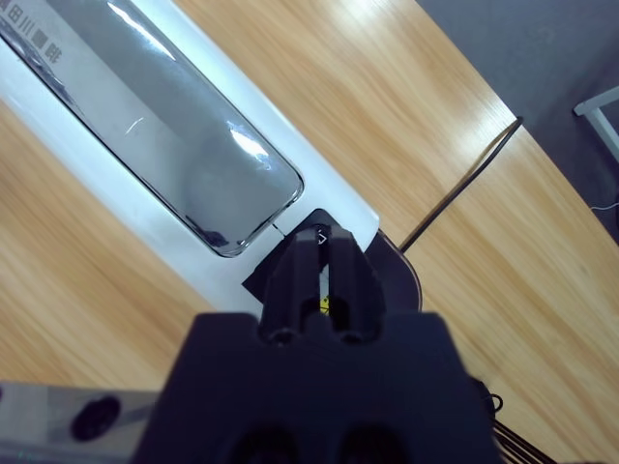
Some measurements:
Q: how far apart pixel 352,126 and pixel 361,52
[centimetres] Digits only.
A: 9.5
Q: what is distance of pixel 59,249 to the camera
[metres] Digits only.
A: 0.300
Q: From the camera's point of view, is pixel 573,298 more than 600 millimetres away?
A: Nope.
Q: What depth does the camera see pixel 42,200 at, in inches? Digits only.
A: 11.8
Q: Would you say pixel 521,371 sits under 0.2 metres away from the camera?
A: Nope.
